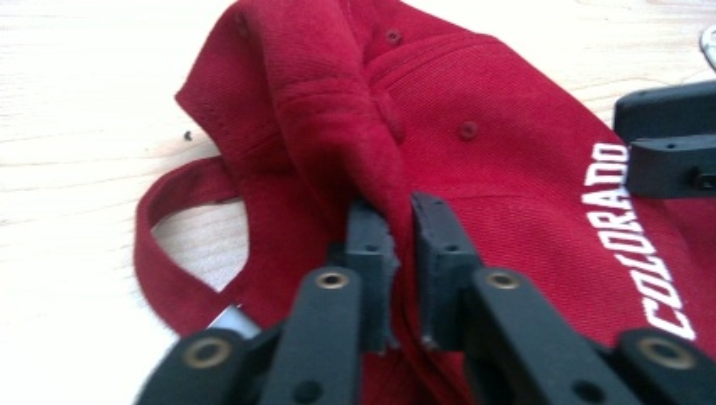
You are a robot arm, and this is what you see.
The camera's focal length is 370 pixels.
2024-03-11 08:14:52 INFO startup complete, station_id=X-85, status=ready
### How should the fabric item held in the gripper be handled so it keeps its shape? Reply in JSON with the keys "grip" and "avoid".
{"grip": "gentle, just firm enough to hold the fabric", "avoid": "crushing or sharply creasing it"}

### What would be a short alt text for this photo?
Robot gripper pinching a red Colorado cap

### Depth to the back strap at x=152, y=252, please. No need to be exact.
Looks like 11 centimetres.

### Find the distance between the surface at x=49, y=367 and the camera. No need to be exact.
11 centimetres, roughly.

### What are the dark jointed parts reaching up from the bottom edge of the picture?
The gripper's fingers

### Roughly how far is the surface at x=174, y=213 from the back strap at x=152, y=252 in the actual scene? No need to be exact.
My estimate is 4 centimetres.

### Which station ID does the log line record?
X-85

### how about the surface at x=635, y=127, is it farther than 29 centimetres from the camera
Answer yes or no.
No.

